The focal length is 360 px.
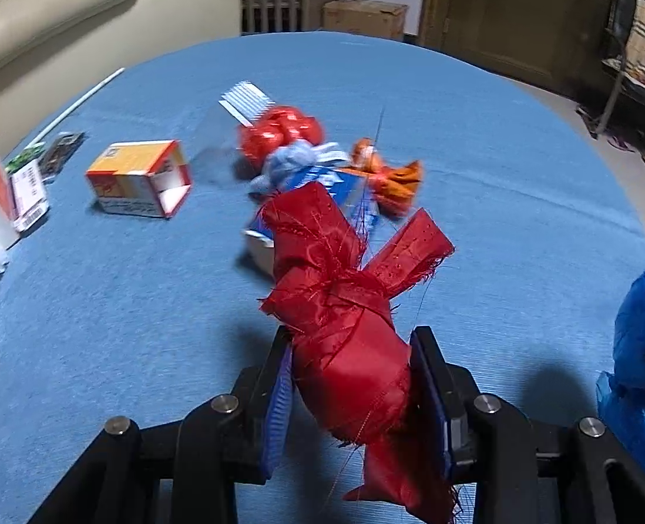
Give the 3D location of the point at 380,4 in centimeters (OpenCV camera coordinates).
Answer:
(35.1, -166.9, 188.6)

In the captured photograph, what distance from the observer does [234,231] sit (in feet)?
0.894

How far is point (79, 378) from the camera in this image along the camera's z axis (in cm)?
19.3

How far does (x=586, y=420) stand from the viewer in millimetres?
60

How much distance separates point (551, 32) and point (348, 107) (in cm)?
240.2

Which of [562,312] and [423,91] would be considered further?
[423,91]

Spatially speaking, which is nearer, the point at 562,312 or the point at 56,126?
the point at 562,312

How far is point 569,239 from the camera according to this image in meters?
0.266

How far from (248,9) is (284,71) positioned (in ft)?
5.917

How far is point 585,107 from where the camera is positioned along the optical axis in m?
1.843

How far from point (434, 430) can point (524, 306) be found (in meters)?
0.188

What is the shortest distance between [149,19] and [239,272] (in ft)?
2.186

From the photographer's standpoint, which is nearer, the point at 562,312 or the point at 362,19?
the point at 562,312

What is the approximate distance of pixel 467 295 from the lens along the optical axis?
23.4 cm

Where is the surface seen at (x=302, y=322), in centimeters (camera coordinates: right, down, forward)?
(-0.6, 1.8, 10.5)

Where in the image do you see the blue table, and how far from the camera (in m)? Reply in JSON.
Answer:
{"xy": [499, 205], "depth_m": 0.293}

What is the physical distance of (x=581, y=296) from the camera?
229 mm

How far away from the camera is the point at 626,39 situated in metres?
1.321

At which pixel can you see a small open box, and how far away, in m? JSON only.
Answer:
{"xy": [139, 185], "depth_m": 0.256}
